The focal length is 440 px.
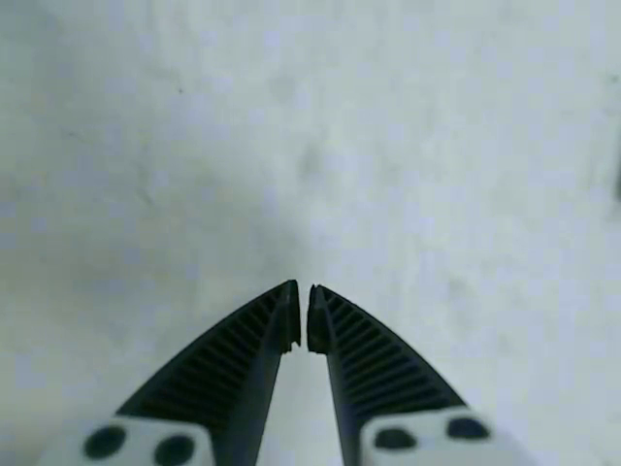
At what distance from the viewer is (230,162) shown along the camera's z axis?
123mm

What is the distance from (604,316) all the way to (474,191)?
5.9 centimetres

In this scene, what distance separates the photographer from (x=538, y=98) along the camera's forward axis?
11.7 centimetres

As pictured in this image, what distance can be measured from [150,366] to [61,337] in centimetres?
2.9

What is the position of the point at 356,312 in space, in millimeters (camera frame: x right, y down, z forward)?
(9, 20, 111)

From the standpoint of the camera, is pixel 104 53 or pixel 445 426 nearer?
pixel 445 426

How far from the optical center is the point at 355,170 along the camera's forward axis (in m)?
0.12

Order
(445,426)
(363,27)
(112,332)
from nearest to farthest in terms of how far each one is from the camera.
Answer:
1. (445,426)
2. (363,27)
3. (112,332)

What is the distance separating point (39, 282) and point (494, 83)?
14.4 cm

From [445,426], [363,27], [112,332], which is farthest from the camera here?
[112,332]

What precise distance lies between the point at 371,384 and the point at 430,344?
5.6 cm

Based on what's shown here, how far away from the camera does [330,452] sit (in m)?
0.15

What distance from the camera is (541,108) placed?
118mm

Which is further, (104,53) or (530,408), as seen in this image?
(530,408)

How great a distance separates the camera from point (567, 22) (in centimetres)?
11.2

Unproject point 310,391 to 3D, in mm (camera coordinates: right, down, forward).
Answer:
(-3, 52, 144)

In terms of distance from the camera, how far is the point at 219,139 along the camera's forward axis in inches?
4.78

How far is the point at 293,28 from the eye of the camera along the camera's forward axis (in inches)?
4.46

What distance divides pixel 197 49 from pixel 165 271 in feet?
0.21

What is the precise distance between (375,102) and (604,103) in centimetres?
6.1

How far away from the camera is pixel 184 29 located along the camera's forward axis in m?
0.11

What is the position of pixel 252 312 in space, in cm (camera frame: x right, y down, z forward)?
(-1.8, 2.0, 11.3)

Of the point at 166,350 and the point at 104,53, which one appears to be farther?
the point at 166,350
